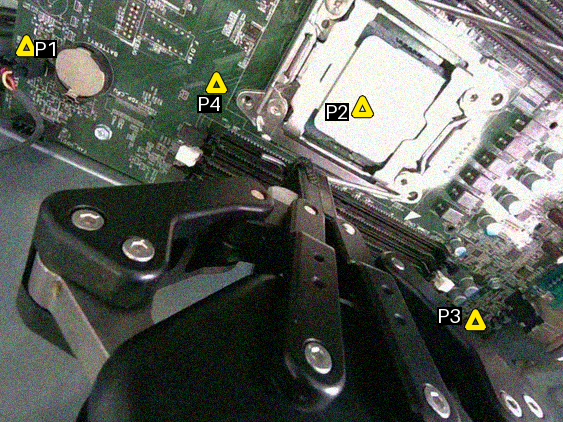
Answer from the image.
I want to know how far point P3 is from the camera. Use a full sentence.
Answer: Point P3 is at a depth of 22.8 centimeters.
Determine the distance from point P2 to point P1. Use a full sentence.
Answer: The distance separating point P2 and point P1 is roughly 14.4 centimeters.
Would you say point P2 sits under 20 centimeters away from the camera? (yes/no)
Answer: yes
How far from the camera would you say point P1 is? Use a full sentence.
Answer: The camera is separated from point P1 by 14.6 centimeters.
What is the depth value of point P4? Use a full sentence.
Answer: Measured from the camera, point P4 is 15.3 centimeters away.
